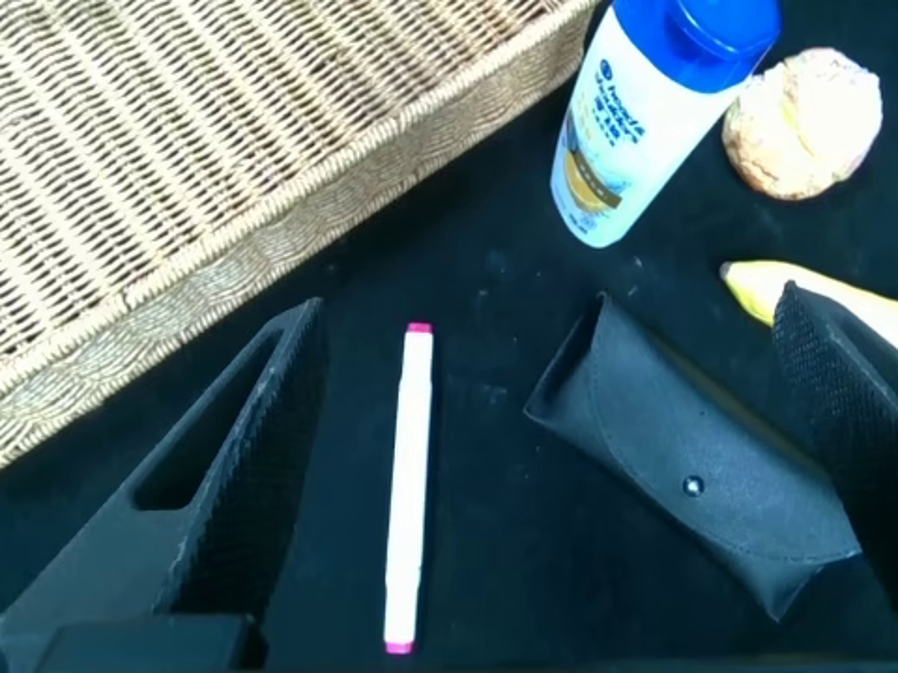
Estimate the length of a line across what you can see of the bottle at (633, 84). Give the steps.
Physical size ≈ 5.3 cm
Edge pixels: (590, 50), (701, 139)
Size in pixels = √((701 − 590)² + (139 − 50)²) = 142 px
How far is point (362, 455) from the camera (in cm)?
29.6
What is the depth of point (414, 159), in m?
0.297
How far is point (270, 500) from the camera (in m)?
0.091
